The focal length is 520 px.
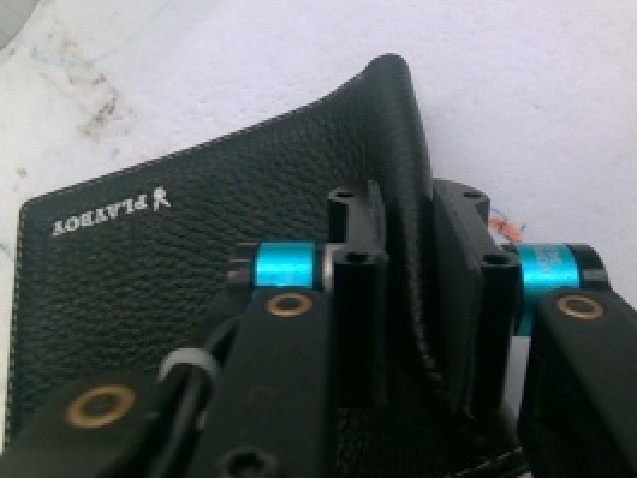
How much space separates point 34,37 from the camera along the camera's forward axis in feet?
0.703

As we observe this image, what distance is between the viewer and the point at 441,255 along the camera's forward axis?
3.68 inches

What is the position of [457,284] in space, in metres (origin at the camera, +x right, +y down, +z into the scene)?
(0.023, 0.007, 0.083)

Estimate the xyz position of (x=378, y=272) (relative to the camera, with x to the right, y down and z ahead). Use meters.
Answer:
(0.009, 0.005, 0.081)

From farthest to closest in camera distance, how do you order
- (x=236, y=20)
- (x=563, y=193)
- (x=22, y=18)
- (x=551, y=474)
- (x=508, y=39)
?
1. (x=22, y=18)
2. (x=236, y=20)
3. (x=508, y=39)
4. (x=563, y=193)
5. (x=551, y=474)

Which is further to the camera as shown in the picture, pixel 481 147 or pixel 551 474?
pixel 481 147

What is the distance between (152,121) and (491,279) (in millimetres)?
131

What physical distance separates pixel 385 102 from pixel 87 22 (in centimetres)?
14.7

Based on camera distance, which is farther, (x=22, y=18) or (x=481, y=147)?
(x=22, y=18)

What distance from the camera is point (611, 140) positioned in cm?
11.5

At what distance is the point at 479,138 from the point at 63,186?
0.430 feet

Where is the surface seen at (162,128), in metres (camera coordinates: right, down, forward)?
(-0.049, -0.035, 0.168)

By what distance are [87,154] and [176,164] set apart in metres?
0.049

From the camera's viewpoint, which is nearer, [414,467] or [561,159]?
[414,467]

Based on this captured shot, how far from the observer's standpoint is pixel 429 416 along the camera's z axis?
8.8 cm

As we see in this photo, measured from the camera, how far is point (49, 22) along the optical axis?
0.215m

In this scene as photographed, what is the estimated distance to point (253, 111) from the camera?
0.157 m

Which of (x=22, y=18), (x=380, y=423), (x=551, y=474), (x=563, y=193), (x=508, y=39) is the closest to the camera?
(x=551, y=474)

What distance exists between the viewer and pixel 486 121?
0.420 ft

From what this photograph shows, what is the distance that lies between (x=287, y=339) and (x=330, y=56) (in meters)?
0.111

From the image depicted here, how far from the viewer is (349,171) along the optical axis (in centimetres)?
11.8

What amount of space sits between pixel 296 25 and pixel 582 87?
0.293 feet

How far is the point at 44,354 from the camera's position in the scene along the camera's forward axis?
0.422 ft
